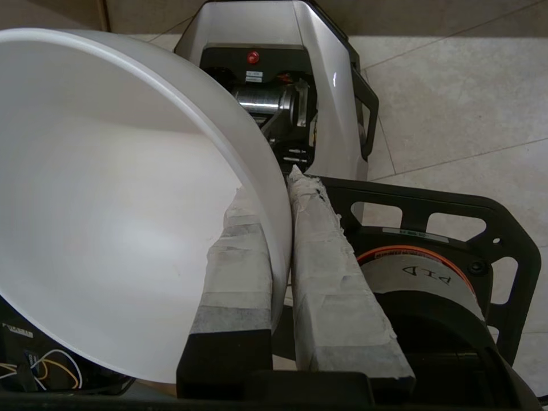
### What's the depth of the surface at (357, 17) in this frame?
0.989 metres

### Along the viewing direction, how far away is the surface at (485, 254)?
0.264 metres

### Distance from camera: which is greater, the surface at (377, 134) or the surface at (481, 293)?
The surface at (377, 134)

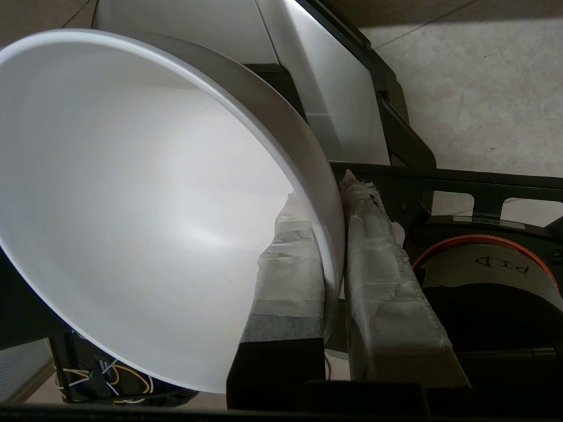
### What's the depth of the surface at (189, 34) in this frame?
0.462 metres

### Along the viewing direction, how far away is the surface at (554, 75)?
0.526 metres

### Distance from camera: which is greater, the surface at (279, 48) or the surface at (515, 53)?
The surface at (515, 53)

